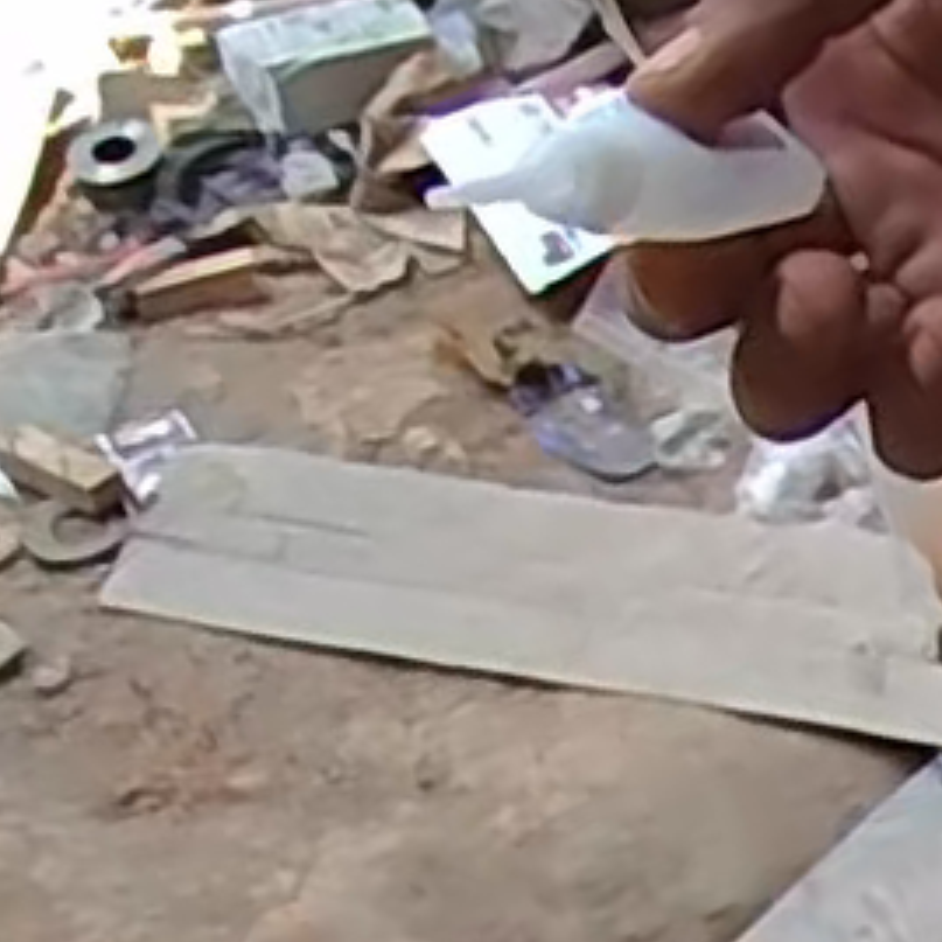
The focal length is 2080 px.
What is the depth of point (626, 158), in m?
0.323
